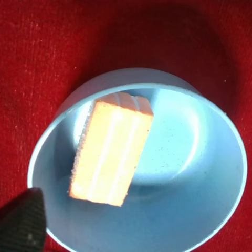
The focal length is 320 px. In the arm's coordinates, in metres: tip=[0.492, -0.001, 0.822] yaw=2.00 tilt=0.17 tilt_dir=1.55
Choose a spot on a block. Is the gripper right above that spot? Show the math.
Block: pixel (112, 149)
Where the gripper would land: (142, 129)
Error right in the picture ≈ -0.017 m
Error up in the picture ≈ -0.011 m
Picture right, in the arm's axes = (cos(yaw), sin(yaw)) = (cos(2.00), sin(2.00)) = (-0.416, 0.909)
Picture up, in the arm's axes = (-sin(yaw), cos(yaw)) = (-0.909, -0.416)
Move = error right · picture right + error up · picture up = -0.017 · (-0.416, 0.909) + (-0.011) · (-0.909, -0.416) = (0.017, -0.011) m
Target = tip + move = (0.492, -0.001) + (0.017, -0.011) = (0.509, -0.012) m
Distance to move = √(0.017² + (-0.011)²) = 0.02025 m
Lined up (within 0.02 m)? 0.02025 ≥ 0.02, so no
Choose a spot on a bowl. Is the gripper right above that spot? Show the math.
Bowl: pixel (230, 158)
Where the gripper would land: (142, 129)
Error right in the picture ≈ 0.050 m
Error up in the picture ≈ -0.018 m
Picture right, in the arm's axes = (cos(yaw), sin(yaw)) = (cos(2.00), sin(2.00)) = (-0.416, 0.909)
Picture up, in the arm's axes = (-sin(yaw), cos(yaw)) = (-0.909, -0.416)
Move = error right · picture right + error up · picture up = 0.050 · (-0.416, 0.909) + (-0.018) · (-0.909, -0.416) = (-0.004, 0.053) m
Target = tip + move = (0.492, -0.001) + (-0.004, 0.053) = (0.488, 0.052) m
Distance to move = √((-0.004)² + 0.053²) = 0.053 m
Lined up (within 0.02 m)? 0.053 ≥ 0.02, so no
